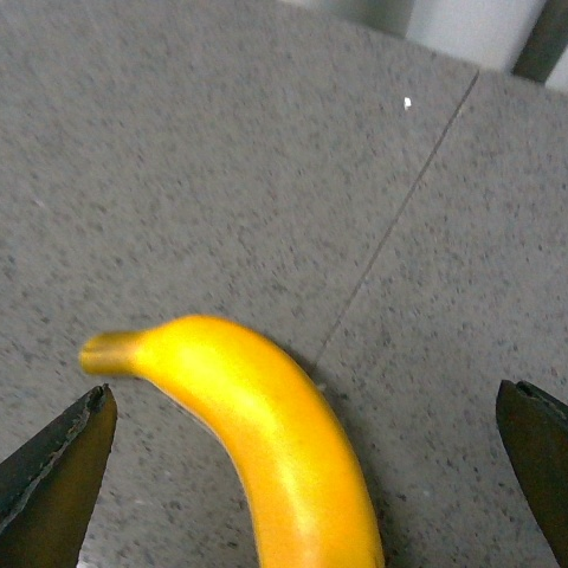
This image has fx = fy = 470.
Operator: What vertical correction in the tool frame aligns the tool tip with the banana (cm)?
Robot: 4.0 cm down
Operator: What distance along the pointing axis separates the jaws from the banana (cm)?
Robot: About 2.3 cm
